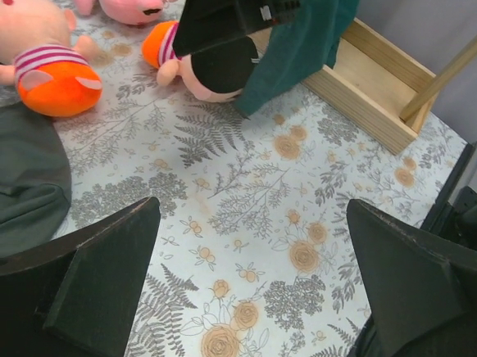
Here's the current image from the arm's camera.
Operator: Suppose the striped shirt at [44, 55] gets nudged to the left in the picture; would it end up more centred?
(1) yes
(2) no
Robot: 2
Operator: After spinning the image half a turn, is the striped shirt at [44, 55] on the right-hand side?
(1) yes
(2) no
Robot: 1
